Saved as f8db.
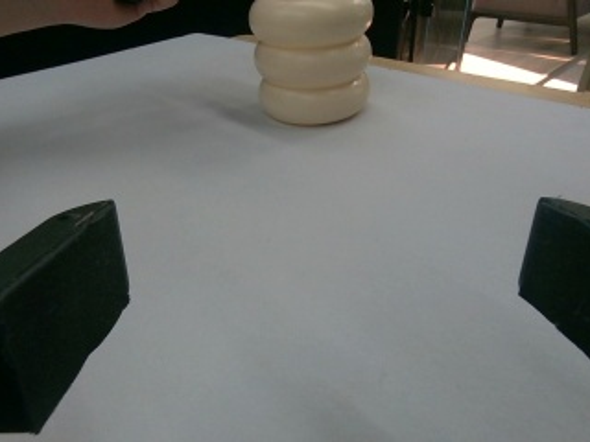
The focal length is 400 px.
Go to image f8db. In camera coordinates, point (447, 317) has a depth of 0.18 metres.
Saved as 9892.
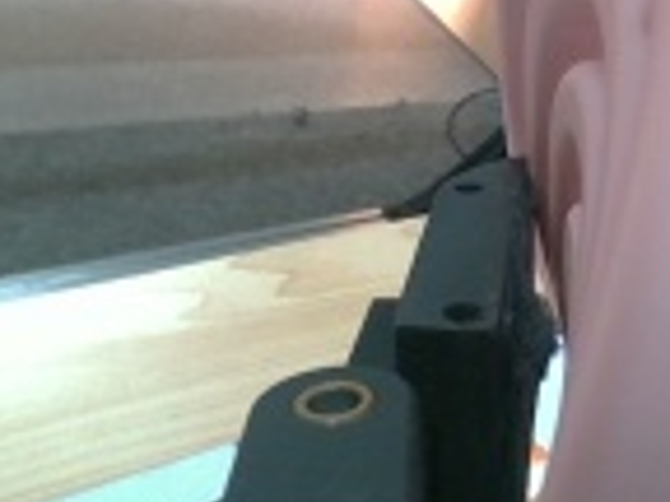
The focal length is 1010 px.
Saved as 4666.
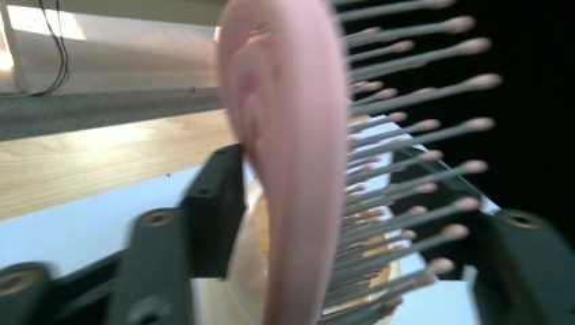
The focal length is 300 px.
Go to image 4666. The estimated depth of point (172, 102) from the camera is 1.45 metres.
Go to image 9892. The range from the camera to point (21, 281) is 1.36 metres.
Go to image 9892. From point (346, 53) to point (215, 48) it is 0.23 metres.
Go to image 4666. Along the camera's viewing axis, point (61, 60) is 1.28 metres out.
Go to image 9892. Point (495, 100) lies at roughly 1.87 metres from the camera.
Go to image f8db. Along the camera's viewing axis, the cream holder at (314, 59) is 0.32 metres out.
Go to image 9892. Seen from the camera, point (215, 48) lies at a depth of 1.84 metres.
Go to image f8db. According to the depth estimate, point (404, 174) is 0.28 metres from the camera.
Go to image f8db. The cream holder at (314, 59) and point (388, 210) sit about 0.15 metres from each other.
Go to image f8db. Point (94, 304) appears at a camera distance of 0.08 metres.
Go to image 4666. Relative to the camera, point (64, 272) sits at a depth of 0.19 metres.
